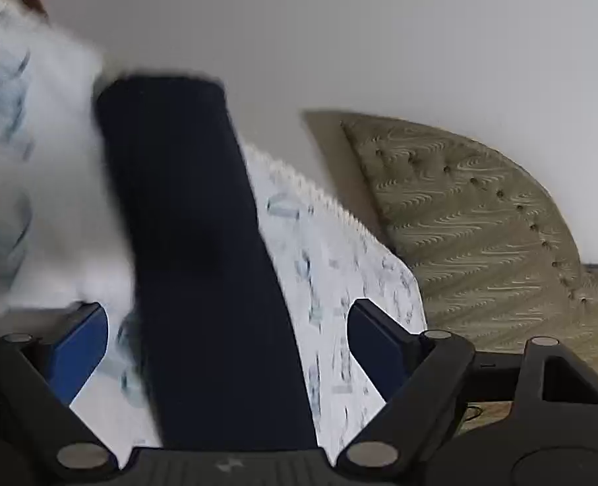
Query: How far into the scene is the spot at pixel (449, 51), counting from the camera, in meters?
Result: 0.655
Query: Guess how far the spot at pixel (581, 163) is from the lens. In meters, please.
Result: 0.726
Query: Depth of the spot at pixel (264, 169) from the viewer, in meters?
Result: 0.252
